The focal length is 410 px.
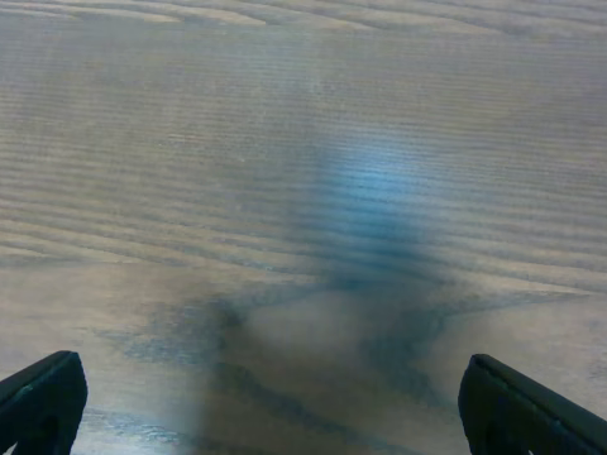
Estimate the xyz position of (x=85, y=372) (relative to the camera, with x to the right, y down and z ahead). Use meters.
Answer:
(-0.098, 0.065, 0.175)

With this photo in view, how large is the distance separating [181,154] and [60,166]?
2.73 inches

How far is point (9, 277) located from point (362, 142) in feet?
0.654

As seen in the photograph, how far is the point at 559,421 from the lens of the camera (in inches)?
2.60

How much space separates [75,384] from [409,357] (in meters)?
0.140

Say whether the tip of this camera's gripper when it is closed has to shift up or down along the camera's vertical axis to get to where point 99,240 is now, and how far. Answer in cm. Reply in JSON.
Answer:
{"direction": "up", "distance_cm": 2.7}

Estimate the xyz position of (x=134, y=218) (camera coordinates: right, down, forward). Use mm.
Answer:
(-89, -5, 209)

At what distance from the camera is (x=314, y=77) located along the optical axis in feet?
0.848

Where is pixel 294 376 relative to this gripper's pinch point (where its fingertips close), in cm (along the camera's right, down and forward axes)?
(0.5, 3.1, 8.5)

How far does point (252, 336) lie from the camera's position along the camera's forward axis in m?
0.186

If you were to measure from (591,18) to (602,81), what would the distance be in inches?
2.30

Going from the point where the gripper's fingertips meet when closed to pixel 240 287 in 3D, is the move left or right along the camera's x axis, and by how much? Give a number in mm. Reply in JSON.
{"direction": "left", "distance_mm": 21}

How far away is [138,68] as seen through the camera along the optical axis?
257 mm

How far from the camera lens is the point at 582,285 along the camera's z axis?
205 millimetres

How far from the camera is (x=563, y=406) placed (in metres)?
0.070

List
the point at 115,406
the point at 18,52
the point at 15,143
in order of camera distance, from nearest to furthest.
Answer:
1. the point at 115,406
2. the point at 15,143
3. the point at 18,52

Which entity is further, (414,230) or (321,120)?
(321,120)

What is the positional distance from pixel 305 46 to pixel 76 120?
152 mm

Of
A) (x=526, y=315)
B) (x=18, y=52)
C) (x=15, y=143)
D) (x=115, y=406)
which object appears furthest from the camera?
(x=18, y=52)

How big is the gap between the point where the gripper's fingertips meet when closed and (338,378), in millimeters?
95

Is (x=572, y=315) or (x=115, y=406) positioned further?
(x=572, y=315)

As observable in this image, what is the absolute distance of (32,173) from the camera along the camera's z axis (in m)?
0.218

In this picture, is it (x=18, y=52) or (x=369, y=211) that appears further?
(x=18, y=52)

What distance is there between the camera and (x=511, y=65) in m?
0.270

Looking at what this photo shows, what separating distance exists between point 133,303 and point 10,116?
0.491 feet

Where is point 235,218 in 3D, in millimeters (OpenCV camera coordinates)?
(-36, -5, 212)

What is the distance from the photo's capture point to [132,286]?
193 mm
